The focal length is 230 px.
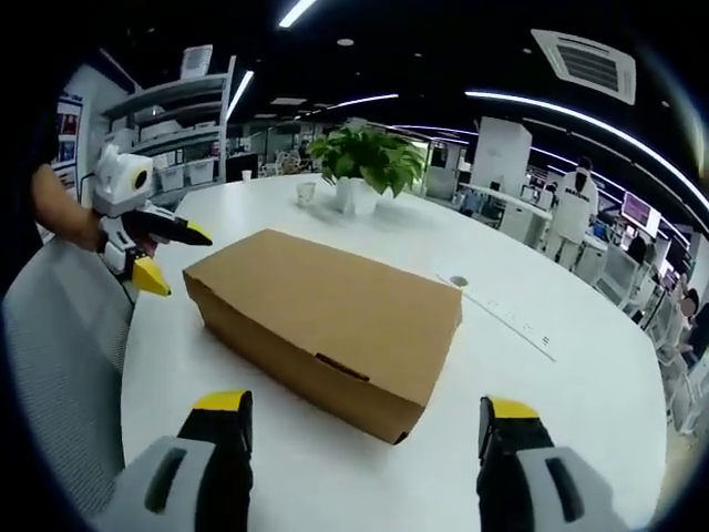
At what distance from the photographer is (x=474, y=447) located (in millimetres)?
174

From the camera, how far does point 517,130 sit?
137.67 inches

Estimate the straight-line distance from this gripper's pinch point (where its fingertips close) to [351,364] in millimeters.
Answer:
30

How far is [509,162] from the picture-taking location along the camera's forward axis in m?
4.00

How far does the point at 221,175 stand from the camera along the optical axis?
166.5 cm

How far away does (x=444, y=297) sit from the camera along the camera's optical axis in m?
0.23

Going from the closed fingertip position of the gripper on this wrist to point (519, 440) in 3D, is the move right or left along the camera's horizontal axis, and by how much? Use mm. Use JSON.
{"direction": "right", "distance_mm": 44}

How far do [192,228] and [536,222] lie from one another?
3.42 metres

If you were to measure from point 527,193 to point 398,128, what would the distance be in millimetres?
3850

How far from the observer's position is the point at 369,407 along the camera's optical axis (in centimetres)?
15.8

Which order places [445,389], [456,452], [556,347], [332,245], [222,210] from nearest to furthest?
[456,452], [445,389], [556,347], [332,245], [222,210]

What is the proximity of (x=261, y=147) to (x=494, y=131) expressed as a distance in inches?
241.60

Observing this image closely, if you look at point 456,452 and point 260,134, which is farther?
point 260,134

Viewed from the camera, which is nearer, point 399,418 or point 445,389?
point 399,418

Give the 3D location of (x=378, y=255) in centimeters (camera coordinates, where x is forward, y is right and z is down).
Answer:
(50.4, 3.0, -6.8)

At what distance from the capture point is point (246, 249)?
0.901 feet

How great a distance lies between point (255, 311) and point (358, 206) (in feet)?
2.05

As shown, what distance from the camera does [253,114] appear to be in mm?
4688

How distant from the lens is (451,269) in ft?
1.61

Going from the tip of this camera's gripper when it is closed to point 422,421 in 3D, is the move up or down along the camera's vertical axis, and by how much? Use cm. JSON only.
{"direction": "down", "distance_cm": 7.9}

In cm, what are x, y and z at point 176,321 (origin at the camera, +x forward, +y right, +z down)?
(26.3, -28.0, 5.2)

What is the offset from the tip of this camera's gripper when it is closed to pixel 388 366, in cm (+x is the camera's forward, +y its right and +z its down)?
(2.3, 0.5, -0.2)

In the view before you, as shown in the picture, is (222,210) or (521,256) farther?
(222,210)

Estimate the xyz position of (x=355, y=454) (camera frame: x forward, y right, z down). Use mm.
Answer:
(168, -8, 148)

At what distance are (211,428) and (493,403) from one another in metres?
0.12

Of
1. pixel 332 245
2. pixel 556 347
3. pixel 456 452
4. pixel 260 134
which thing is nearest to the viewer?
pixel 456 452

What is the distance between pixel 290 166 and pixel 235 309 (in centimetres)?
623.6
